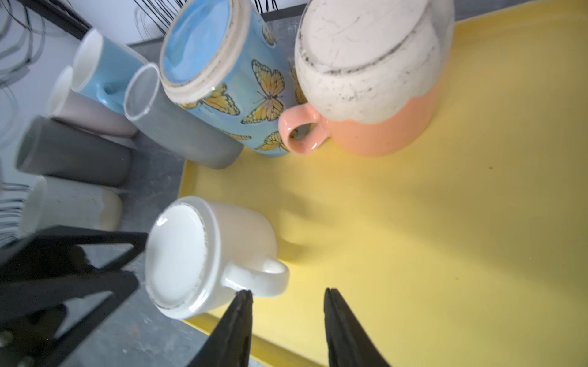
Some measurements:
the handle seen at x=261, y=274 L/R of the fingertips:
left
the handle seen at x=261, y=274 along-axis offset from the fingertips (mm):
37
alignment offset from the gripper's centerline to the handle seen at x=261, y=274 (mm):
left 16 and down 28
